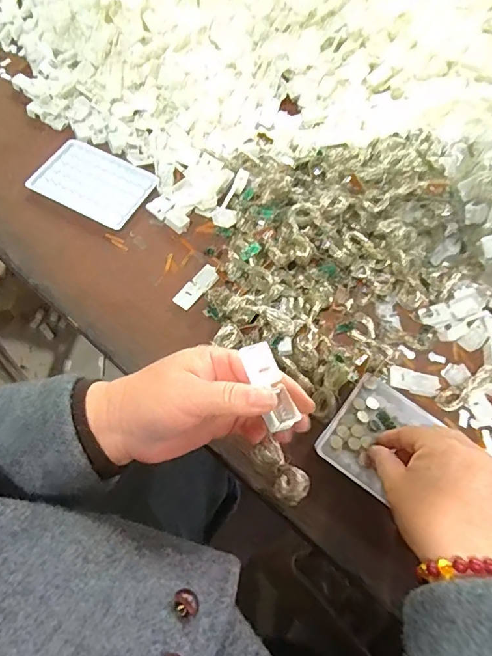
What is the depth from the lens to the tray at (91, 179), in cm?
52.9
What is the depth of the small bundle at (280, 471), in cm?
31.4
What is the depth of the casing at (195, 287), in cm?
46.5
